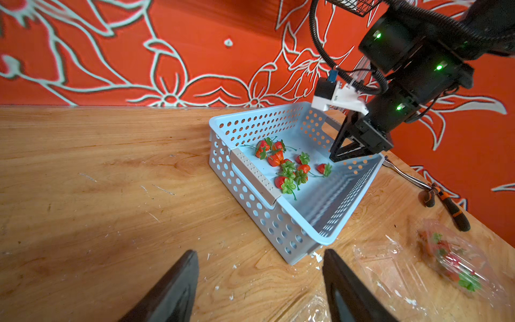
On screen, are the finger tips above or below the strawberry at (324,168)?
below
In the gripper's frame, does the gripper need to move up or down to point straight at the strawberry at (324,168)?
down
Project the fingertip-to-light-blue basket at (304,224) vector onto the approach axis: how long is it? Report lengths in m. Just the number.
0.071
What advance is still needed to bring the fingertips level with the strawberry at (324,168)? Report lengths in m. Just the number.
0.275
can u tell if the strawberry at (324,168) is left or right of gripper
right
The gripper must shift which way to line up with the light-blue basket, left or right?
right
